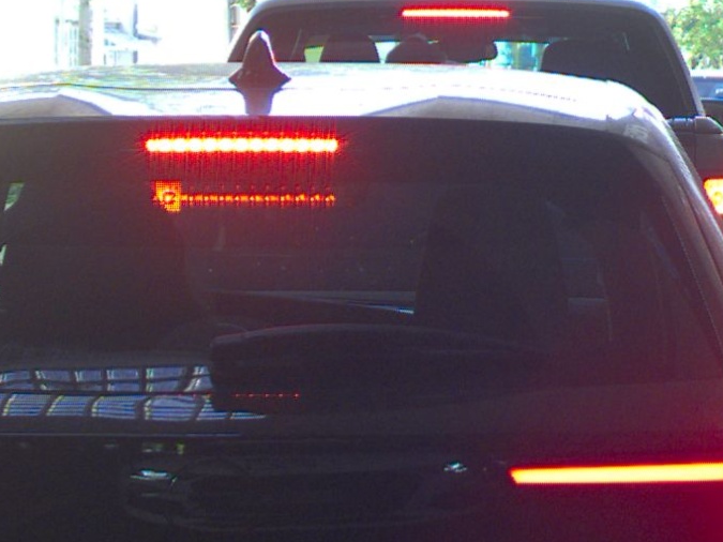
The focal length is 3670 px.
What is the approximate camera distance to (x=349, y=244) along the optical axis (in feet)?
15.5

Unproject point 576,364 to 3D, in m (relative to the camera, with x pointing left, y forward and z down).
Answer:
(-0.27, 4.64, 0.12)

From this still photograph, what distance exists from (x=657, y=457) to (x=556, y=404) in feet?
0.50

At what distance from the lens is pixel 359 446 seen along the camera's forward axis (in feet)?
14.3

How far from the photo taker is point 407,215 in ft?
15.6

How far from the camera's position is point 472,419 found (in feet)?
14.4

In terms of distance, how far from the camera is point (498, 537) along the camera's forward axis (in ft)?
14.2

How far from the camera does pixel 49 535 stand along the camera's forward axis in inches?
168

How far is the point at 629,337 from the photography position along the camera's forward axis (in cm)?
460

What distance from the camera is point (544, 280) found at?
466 centimetres

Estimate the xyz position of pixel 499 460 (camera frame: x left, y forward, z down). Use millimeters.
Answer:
(-166, 4408, 225)

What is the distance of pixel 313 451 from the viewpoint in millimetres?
4405

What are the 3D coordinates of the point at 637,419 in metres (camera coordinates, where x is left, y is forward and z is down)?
(-0.34, 4.46, 0.18)
